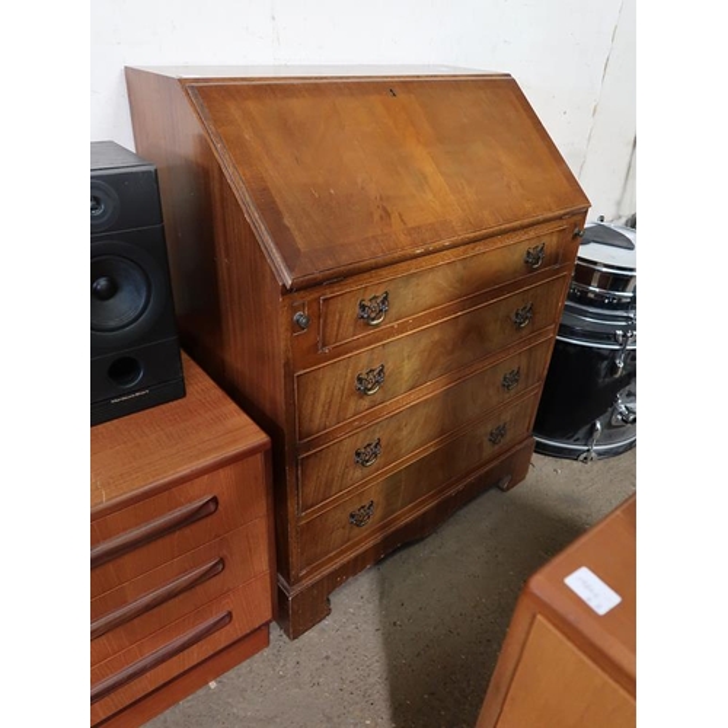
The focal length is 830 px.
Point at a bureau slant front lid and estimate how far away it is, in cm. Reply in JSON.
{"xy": [380, 166], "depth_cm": 164.4}
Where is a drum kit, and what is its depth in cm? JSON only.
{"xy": [593, 353], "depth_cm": 229.2}
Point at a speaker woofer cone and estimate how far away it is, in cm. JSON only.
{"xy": [117, 293], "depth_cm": 155.6}
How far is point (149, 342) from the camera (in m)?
1.60
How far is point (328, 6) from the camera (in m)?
1.91
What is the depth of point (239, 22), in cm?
181.1
